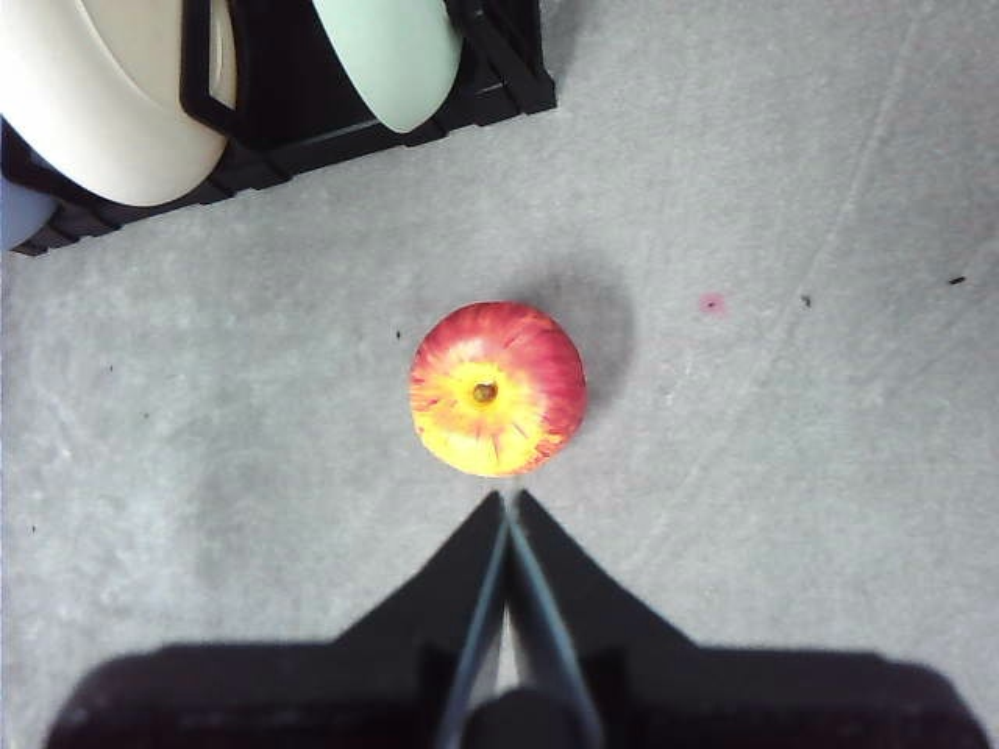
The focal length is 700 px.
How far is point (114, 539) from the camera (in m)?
0.435
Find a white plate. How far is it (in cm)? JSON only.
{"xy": [88, 66], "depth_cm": 28.3}
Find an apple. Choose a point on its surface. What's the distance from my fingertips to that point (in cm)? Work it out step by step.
Where the fingertips would meet: pixel (511, 507), depth ≈ 13.4 cm
Apple: pixel (497, 381), depth ≈ 27.8 cm
Forward = object depth - fingertip depth = 27.8 - 13.4 = 14.4 cm
Right of the fingertips ≈ -0.6 cm
Down from the fingertips ≈ -2.2 cm
Distance = sqrt(forward^2 + right^2 + down^2) = sqrt(14.4^2 + (-0.6)^2 + (-2.2)^2) = 14.6 cm
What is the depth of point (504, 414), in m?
0.273
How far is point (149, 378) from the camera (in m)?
0.439
